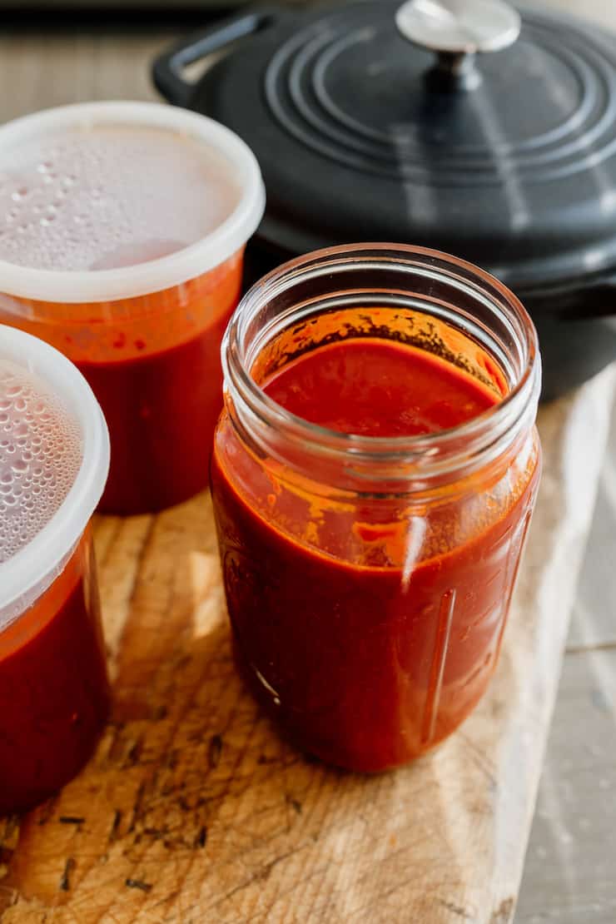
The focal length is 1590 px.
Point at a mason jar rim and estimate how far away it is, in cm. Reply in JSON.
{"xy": [387, 447], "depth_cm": 41.6}
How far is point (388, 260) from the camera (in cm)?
48.1
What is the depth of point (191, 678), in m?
0.531
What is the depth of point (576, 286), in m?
0.551
